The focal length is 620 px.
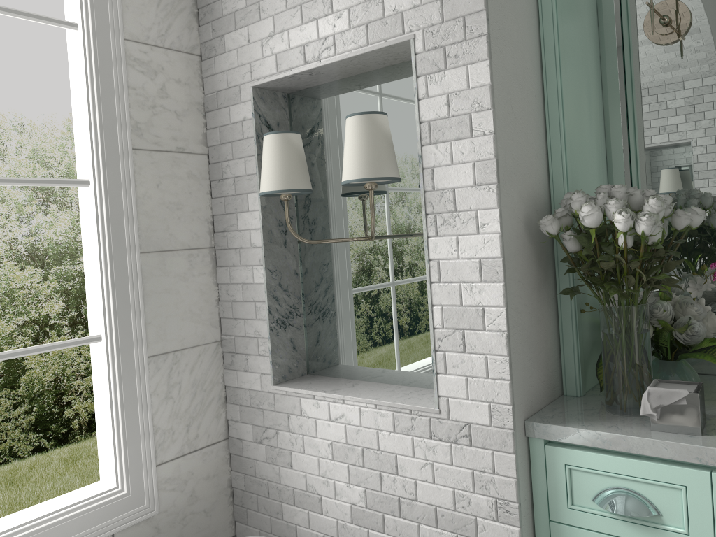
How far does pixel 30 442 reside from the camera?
6.71 m

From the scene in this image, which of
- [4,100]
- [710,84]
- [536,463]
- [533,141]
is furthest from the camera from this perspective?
[4,100]

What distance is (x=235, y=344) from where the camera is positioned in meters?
2.37

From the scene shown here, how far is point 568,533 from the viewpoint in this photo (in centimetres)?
168

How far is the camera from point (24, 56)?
22.4ft

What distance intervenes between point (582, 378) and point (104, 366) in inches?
61.3

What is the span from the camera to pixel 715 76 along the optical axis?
2.03 metres

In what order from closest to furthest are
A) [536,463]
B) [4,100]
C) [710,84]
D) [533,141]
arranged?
[536,463] → [533,141] → [710,84] → [4,100]

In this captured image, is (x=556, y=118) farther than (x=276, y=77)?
No

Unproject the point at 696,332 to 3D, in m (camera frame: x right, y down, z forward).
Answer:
(0.98, 0.26, 1.79)

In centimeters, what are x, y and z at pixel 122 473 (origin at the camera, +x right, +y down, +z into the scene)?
(-79, 77, 207)

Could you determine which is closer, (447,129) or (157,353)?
(447,129)

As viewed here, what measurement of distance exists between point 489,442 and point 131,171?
4.81 ft

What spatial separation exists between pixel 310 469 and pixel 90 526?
724mm

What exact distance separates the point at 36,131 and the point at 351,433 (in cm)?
632

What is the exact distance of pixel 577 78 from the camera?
2.04m

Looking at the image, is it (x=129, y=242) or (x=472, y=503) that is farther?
(x=129, y=242)

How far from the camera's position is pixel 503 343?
5.52 feet

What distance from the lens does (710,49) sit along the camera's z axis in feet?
6.67

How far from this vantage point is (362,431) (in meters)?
2.01

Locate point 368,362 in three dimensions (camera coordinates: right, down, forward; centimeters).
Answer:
(4, 43, 221)

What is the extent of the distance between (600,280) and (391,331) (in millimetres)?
727

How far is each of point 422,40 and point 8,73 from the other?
6.43 meters
